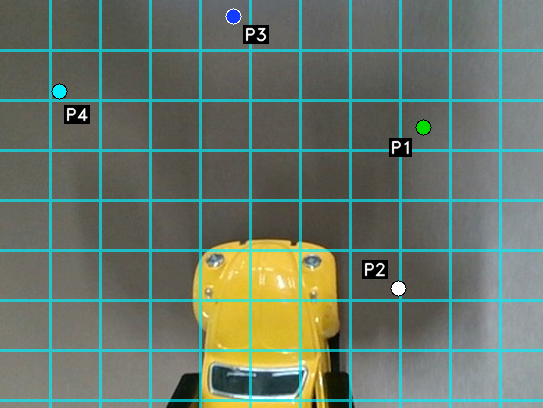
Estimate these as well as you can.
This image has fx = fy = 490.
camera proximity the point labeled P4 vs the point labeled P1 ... the point labeled P1
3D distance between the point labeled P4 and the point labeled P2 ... 5.3 in
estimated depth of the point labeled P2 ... 6.2 in
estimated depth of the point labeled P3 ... 6.2 in
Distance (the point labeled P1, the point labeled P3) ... 2.8 in
